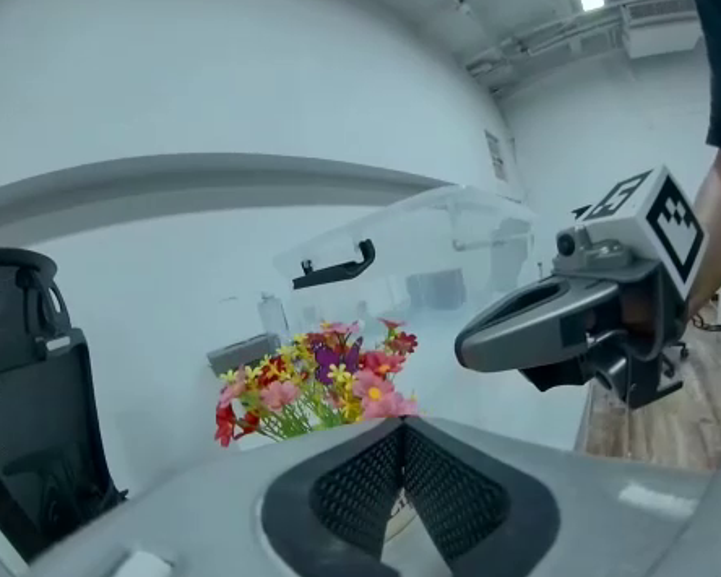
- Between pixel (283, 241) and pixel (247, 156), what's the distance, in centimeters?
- Roughly 36.8 cm.
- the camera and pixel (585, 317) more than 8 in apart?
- Nope.
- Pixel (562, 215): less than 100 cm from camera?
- Nope.
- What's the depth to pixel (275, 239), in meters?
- Roughly 1.041 m.
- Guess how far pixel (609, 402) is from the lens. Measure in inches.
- Roughly 34.6 in.
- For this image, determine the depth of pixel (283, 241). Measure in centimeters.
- Roughly 105.9 cm.
